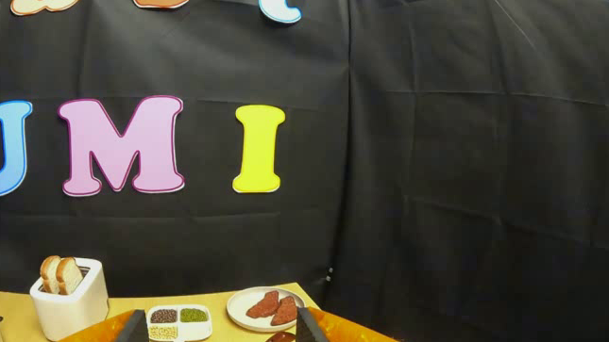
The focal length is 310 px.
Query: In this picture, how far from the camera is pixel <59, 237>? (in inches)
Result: 25.5 in
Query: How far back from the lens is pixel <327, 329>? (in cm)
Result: 12.1 cm
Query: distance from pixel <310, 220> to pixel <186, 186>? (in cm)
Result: 46.1 cm
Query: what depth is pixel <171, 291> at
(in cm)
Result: 82.9 cm
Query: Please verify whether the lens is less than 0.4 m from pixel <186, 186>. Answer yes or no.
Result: no
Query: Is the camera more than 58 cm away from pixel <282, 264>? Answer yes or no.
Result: yes
